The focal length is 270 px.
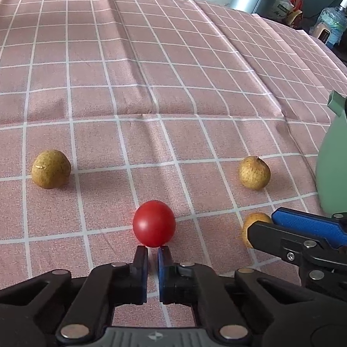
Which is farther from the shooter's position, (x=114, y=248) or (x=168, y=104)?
(x=168, y=104)

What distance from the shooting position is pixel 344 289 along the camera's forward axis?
0.087 meters

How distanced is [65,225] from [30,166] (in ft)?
0.173

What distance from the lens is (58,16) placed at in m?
0.299

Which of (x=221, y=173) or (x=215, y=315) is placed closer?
(x=215, y=315)

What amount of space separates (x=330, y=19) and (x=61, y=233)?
2596 millimetres

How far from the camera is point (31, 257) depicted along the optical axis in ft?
0.468

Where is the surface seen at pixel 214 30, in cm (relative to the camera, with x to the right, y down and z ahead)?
(6.9, -23.1, 39.0)

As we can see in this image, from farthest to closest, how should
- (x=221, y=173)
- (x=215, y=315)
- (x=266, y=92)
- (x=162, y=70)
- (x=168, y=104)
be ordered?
(x=266, y=92), (x=162, y=70), (x=168, y=104), (x=221, y=173), (x=215, y=315)

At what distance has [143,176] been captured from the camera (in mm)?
198

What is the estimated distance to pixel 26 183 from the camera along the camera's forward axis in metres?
0.166

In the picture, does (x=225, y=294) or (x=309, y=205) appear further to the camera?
(x=309, y=205)

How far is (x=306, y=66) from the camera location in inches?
16.99

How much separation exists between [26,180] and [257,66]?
339mm

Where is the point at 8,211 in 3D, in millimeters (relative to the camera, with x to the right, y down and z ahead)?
(-108, 24, 152)

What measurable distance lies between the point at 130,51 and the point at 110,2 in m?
0.147

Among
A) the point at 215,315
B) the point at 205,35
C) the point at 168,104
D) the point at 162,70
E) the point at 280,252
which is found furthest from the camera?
the point at 205,35

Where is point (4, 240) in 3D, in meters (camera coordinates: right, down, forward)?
(-0.105, 0.041, 0.141)

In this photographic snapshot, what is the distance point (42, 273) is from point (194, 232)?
0.105m

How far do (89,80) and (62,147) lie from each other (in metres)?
0.086

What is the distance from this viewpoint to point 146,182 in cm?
19.6

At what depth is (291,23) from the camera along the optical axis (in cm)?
192.0

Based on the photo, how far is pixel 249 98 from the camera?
0.298 m
